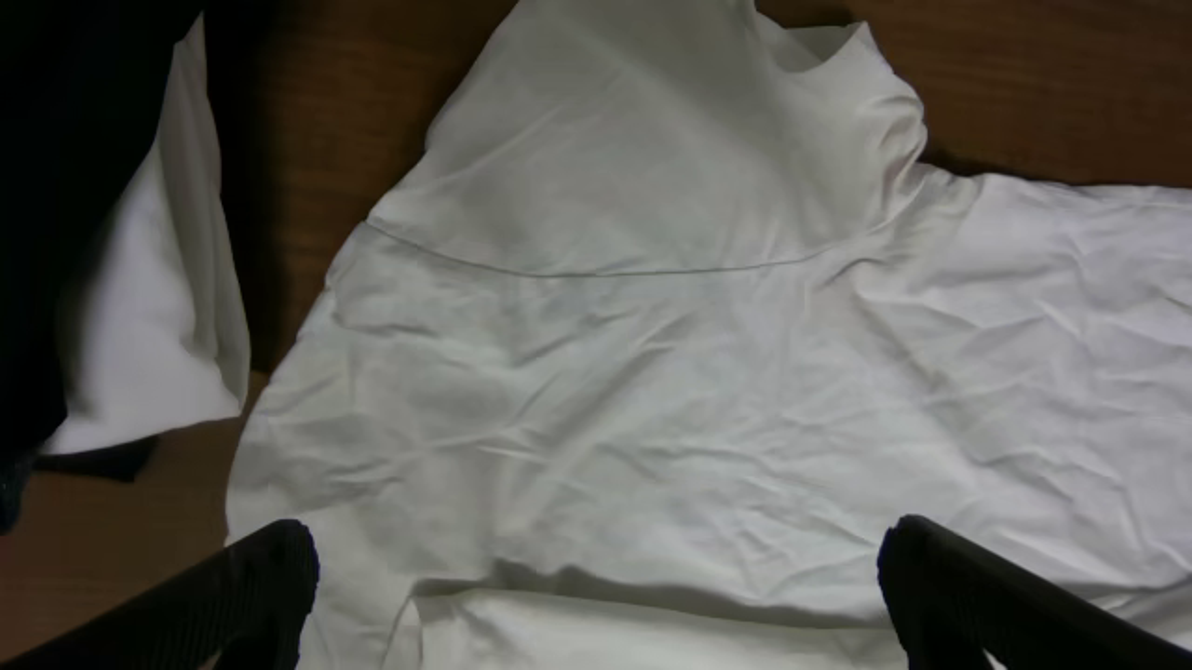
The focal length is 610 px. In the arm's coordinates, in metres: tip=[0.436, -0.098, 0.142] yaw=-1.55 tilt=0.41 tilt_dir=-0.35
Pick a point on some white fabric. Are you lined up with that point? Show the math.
White fabric: pixel (697, 337)
Spot straight below the gripper: (539, 391)
Error right in the picture ~ 0.064 m
Error up in the picture ~ 0.022 m
Picture right, in the arm's axes = (cos(yaw), sin(yaw)) = (cos(-1.55), sin(-1.55)) = (0.021, -1.000)
Picture up, in the arm's axes = (-sin(yaw), cos(yaw)) = (1.000, 0.021)
Move = error right * picture right + error up * picture up = 0.064 * (0.021, -1.000) + 0.022 * (1.000, 0.021) = (0.023, -0.064) m
New position = tip + move = (0.436, -0.098) + (0.023, -0.064) = (0.459, -0.162) m
Length of the move = sqrt(0.023**2 + (-0.064)**2) = 0.068 m
Lined up (within 0.02 m)? 0.068 >= 0.02, so no
